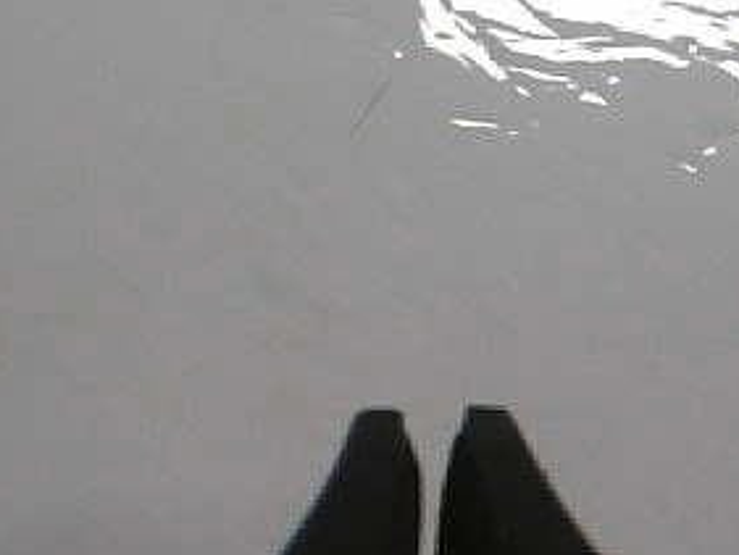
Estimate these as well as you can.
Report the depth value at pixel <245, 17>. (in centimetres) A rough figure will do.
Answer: 29
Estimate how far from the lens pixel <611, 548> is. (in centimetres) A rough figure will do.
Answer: 26
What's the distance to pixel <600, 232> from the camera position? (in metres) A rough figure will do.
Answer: 0.28
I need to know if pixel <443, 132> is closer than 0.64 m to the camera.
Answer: yes
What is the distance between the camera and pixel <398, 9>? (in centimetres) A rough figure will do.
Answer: 29
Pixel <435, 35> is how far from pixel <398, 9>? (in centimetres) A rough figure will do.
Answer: 1
